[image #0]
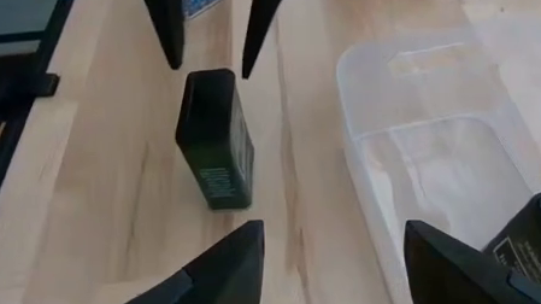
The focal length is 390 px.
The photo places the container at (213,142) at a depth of 22.5 cm.
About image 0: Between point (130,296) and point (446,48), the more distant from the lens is point (446,48).
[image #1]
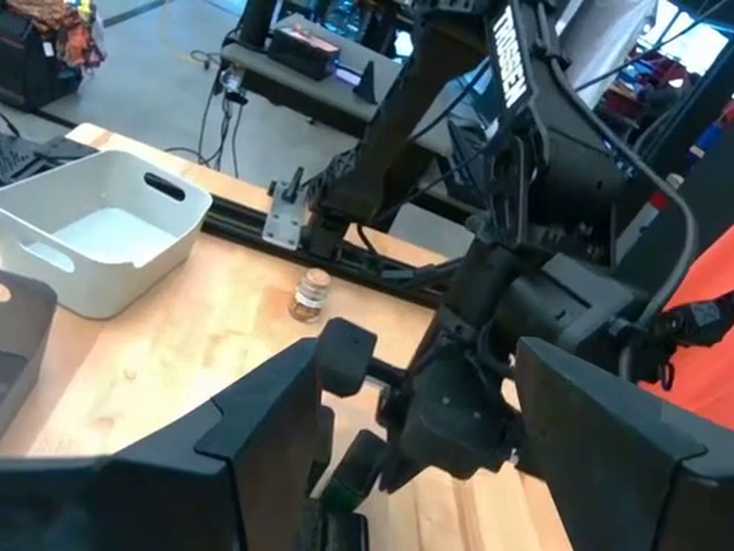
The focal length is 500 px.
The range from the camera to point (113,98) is 260.8 cm.
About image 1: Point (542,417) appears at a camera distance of 9.2 cm.
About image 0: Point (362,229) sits 26.0 cm from the camera.
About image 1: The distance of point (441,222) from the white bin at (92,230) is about 65.1 cm.
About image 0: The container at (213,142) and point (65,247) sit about 14.5 cm from each other.
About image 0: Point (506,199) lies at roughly 26.0 cm from the camera.
